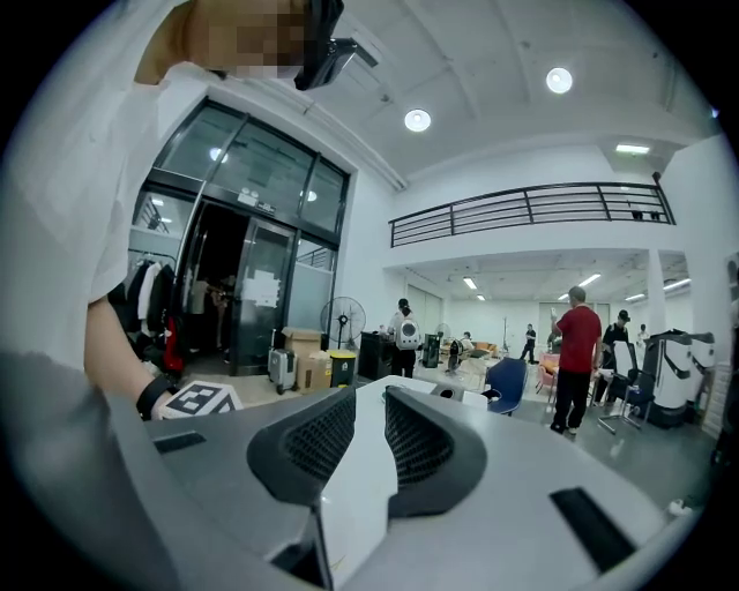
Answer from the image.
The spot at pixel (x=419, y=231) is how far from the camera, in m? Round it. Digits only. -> 3.9
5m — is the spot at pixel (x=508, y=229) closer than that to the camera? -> Yep.
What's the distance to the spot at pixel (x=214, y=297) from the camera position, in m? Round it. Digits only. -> 2.3
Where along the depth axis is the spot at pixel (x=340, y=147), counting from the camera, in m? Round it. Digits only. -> 3.2
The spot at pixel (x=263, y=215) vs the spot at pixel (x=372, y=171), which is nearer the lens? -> spot at pixel (x=263, y=215)
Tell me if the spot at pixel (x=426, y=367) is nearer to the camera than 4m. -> Nope.
